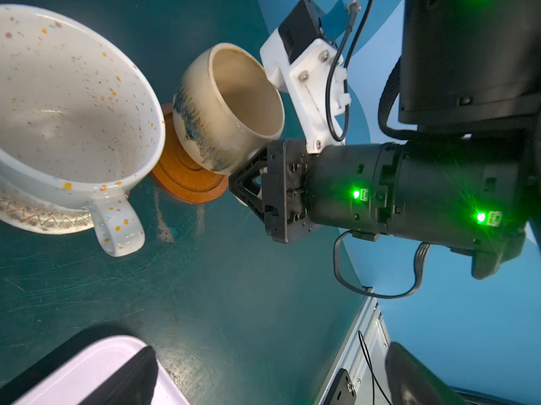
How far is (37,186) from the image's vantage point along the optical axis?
0.116 metres

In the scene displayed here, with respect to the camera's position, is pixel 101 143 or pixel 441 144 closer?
pixel 441 144

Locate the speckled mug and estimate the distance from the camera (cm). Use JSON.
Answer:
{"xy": [56, 101], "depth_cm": 18.1}

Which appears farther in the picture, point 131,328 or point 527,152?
point 131,328

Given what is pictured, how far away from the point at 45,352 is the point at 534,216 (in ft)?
0.993

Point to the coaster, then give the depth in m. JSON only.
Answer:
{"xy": [186, 179], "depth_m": 0.258}

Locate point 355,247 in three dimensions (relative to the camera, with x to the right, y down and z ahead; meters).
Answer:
(0.193, 0.099, 0.511)

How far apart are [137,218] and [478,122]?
18.1 cm

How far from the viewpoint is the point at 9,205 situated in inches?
6.40

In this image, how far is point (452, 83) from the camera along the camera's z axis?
0.097 metres

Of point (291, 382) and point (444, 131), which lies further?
point (291, 382)

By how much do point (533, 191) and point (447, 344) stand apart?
0.578 meters

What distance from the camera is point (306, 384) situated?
33.5cm

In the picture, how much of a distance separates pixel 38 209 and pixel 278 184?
7.10 inches

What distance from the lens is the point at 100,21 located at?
0.786ft

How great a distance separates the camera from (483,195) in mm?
104

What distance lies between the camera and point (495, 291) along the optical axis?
0.405 m

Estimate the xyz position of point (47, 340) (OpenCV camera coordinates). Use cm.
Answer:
(-16.7, 9.6, 16.1)

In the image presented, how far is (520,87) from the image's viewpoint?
8.6 centimetres
